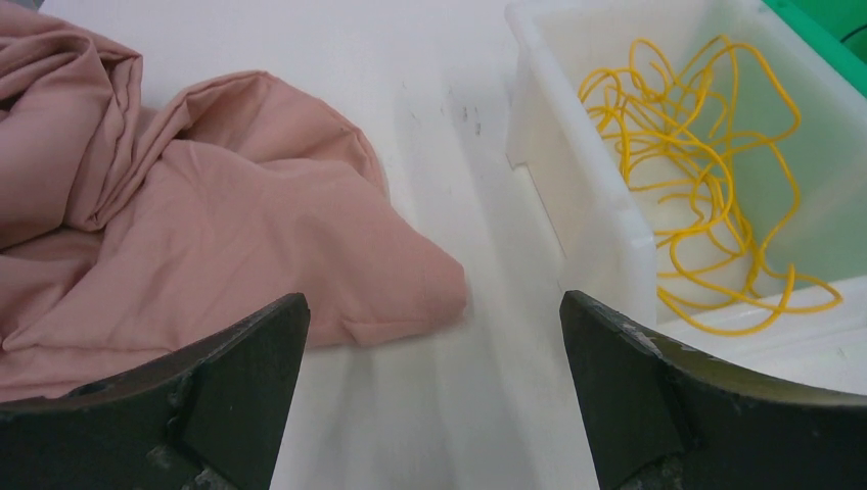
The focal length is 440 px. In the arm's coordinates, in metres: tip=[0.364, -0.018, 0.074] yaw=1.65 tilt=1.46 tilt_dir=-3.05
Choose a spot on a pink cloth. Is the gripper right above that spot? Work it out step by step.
Pink cloth: at (190, 209)
Spot straight below the gripper: (444, 361)
Offset right in the picture ≈ -0.115 m
Offset up in the picture ≈ 0.060 m
Picture right, in the arm's axes = (cos(yaw), sin(yaw)) = (cos(1.65), sin(1.65)) = (-0.079, 0.997)
Picture up, in the arm's axes = (-sin(yaw), cos(yaw)) = (-0.997, -0.079)
Move = offset right · picture right + offset up · picture up = -0.115 · (-0.079, 0.997) + 0.060 · (-0.997, -0.079) = (-0.051, -0.119) m
Target = tip + move = (0.364, -0.018) + (-0.051, -0.119) = (0.313, -0.137) m
Distance to move = √((-0.051)² + (-0.119)²) = 0.129 m
Lined up (within 0.02 m)? 0.129 ≥ 0.02, so no
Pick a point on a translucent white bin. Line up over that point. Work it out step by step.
Translucent white bin: at (576, 35)
Spot straight below the gripper: (444, 361)
Offset right in the picture ≈ 0.073 m
Offset up in the picture ≈ 0.149 m
Picture right, in the arm's axes = (cos(yaw), sin(yaw)) = (cos(1.65), sin(1.65)) = (-0.079, 0.997)
Picture up, in the arm's axes = (-sin(yaw), cos(yaw)) = (-0.997, -0.079)
Move = offset right · picture right + offset up · picture up = 0.073 · (-0.079, 0.997) + 0.149 · (-0.997, -0.079) = (-0.154, 0.061) m
Target = tip + move = (0.364, -0.018) + (-0.154, 0.061) = (0.210, 0.043) m
Distance to move = √((-0.154)² + 0.061²) = 0.166 m
Lined up before moving (within 0.02 m)? 0.166 ≥ 0.02, so no
